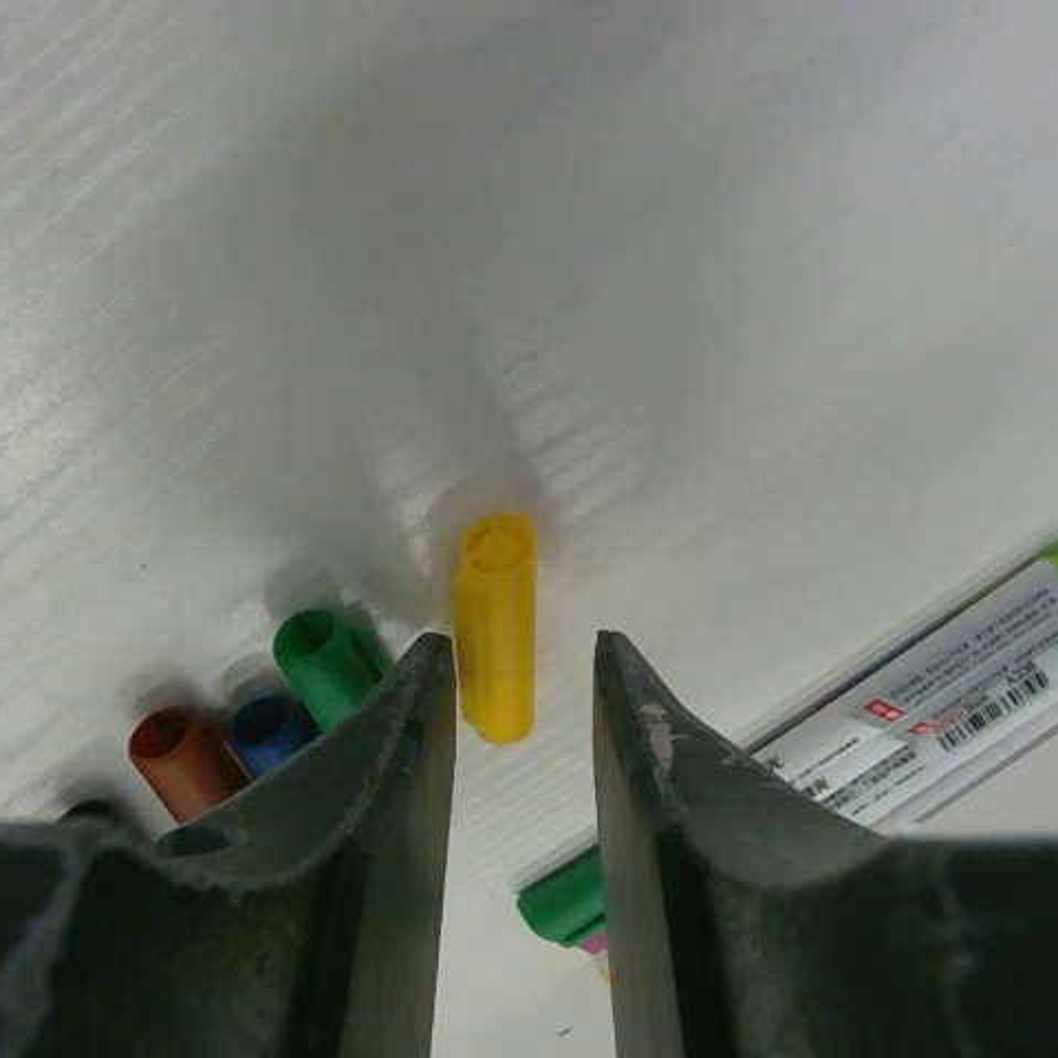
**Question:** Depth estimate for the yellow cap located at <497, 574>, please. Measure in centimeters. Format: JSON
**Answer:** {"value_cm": 14.0}

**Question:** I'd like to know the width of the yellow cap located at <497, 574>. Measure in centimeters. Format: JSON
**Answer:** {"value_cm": 1.2}

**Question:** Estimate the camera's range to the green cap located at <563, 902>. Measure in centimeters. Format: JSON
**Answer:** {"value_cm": 20.4}

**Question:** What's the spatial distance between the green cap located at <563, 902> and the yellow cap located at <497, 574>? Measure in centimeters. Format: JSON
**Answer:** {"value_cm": 9.8}

